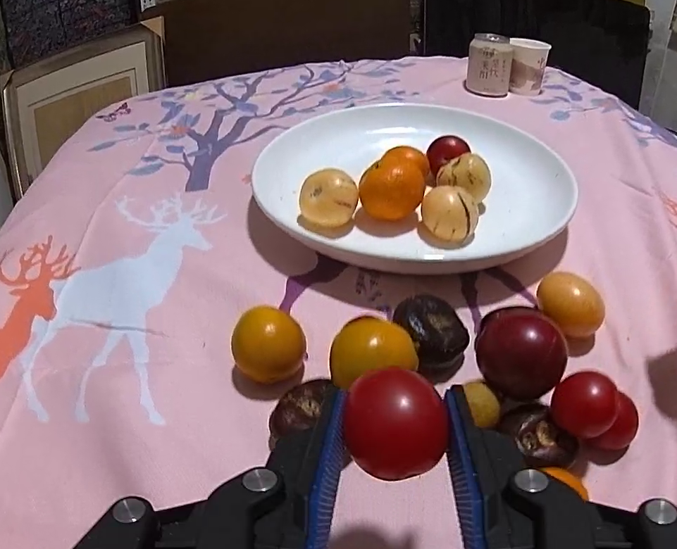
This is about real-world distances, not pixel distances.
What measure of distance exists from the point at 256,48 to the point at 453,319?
1342 mm

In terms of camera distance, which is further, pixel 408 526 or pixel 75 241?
pixel 75 241

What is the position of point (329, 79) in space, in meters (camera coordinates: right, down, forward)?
(-0.021, -0.302, 0.626)

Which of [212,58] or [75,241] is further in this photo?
[212,58]

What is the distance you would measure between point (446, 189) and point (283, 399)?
17.5cm

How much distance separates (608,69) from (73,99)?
6.546 feet

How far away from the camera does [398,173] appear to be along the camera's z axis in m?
0.291

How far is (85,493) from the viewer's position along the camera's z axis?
0.164 metres

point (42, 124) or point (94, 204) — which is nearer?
point (94, 204)

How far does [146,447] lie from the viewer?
0.183 metres

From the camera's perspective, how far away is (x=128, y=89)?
3.964 ft

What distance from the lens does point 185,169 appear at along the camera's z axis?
16.46 inches

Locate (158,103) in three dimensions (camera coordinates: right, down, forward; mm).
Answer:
(-291, -268, 607)

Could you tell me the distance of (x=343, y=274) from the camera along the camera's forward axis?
0.283 metres

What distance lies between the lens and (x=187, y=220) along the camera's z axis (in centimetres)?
34.3

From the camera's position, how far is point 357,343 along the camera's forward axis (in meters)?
0.173

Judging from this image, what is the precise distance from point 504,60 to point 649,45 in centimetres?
151.9

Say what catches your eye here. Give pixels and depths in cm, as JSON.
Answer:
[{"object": "paper cup", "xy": [530, 65], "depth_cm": 55.4}, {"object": "small red fruit", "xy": [396, 424], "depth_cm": 10.4}, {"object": "drink can", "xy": [489, 65], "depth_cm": 54.4}, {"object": "white oval plate", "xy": [513, 160], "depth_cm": 37.1}]
